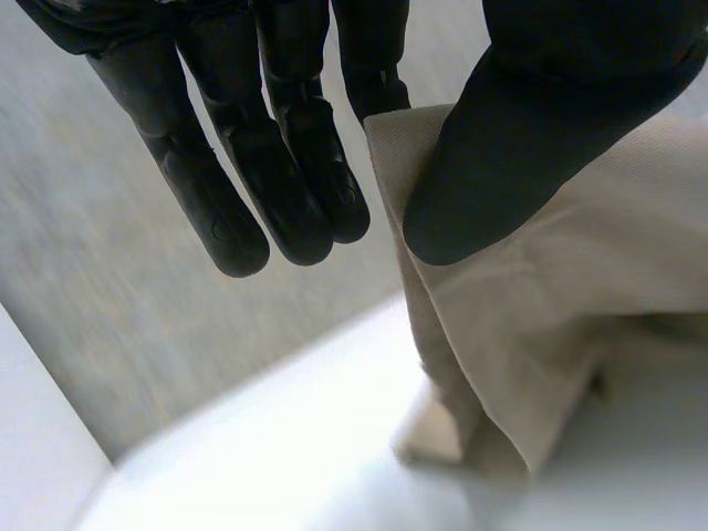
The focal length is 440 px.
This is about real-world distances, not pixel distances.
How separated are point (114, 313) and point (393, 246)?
1.339 feet

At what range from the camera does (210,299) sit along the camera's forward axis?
61.7 cm

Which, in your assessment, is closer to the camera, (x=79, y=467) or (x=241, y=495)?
(x=241, y=495)

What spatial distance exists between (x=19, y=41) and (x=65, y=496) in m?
0.554

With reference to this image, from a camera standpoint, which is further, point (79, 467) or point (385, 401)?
point (79, 467)

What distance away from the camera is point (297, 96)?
13.1 cm

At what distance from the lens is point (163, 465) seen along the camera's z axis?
1.626 ft

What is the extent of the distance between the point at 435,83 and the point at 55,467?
2.328 feet

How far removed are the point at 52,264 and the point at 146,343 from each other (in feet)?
0.522

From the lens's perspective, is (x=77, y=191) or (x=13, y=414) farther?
(x=77, y=191)

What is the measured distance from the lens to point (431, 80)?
2.173 ft

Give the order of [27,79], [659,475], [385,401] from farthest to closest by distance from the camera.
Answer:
[27,79], [385,401], [659,475]

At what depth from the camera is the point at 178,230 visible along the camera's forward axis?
1.975ft

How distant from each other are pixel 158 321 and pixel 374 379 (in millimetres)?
345

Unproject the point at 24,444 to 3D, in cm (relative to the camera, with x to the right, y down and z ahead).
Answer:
(-35.5, 18.8, 46.3)

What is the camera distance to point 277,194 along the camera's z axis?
0.119m

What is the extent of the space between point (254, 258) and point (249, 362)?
553 mm

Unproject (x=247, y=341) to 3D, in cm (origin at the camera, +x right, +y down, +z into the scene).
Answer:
(-15.7, 10.5, 63.2)

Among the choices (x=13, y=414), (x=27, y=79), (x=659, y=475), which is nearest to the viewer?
(x=659, y=475)

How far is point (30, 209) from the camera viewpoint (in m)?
0.563

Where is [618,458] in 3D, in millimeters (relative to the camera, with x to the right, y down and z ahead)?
(119, 85, 194)

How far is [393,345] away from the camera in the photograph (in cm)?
49.2

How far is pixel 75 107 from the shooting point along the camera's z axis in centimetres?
56.4
